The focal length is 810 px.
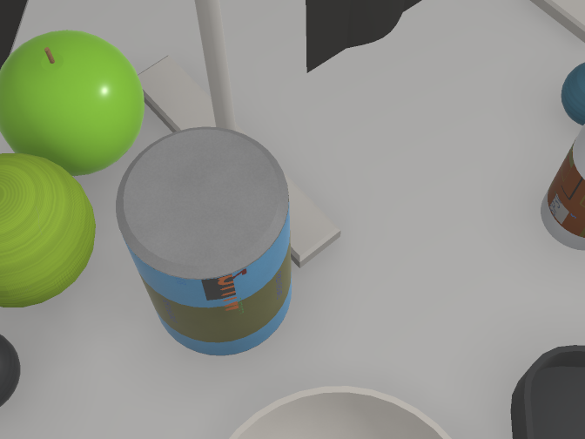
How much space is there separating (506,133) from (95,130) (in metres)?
0.24

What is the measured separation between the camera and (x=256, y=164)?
352 mm

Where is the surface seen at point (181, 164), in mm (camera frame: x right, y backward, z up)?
(-48, -352, 24)

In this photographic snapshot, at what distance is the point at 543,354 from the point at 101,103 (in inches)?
10.13

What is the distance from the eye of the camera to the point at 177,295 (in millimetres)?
353

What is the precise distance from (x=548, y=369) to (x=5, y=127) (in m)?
0.31

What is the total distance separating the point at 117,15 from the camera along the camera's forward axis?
1.748 ft

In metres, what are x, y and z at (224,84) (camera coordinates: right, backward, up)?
(-0.034, -0.408, 0.067)

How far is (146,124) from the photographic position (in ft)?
1.62

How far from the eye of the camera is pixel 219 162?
0.35 meters

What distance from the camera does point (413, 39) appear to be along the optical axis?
1.710ft

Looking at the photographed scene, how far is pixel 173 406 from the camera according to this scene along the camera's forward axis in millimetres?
415

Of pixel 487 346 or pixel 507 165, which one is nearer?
pixel 487 346

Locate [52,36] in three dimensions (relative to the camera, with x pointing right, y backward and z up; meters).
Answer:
(-0.128, -0.436, 0.098)

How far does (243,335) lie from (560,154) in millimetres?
221

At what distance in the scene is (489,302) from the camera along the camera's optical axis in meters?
0.44

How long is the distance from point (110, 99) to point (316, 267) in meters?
0.14

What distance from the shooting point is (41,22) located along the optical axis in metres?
0.53

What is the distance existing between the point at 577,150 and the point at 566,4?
160 mm
